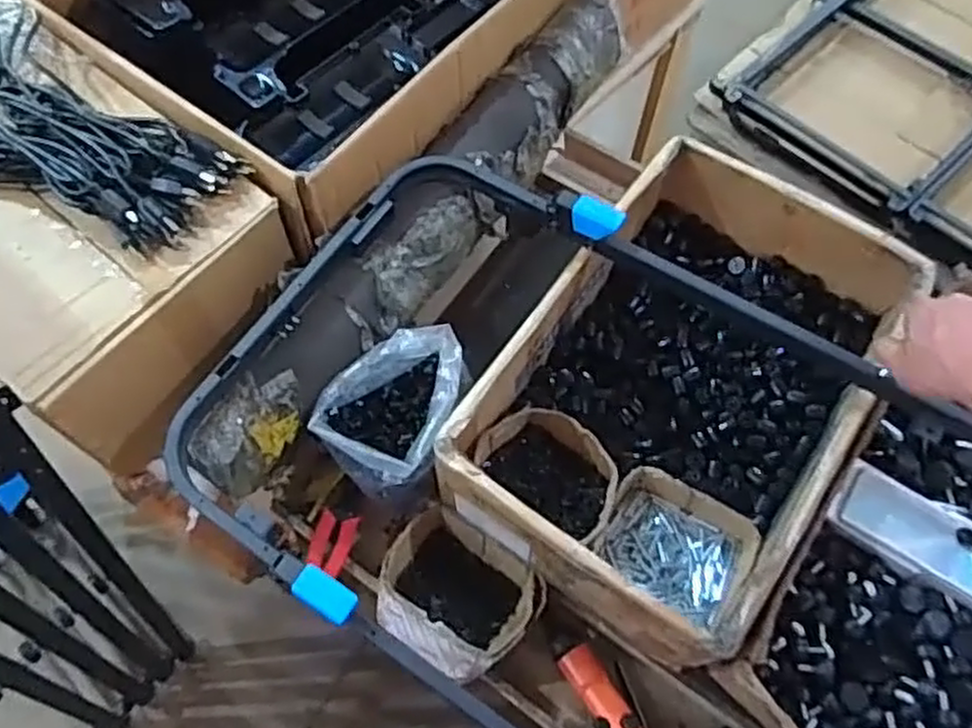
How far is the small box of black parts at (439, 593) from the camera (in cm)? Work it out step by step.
Opposite edges: (388, 548), (518, 643)
Real size ≈ 18.3 cm
Size in the image = √((518 − 388)² + (643 − 548)²) = 161 px
Focal length ≈ 760 px
Distance from the camera = focal length × real size / size in the image = 760 × 18.3 / 161 = 86.4 cm
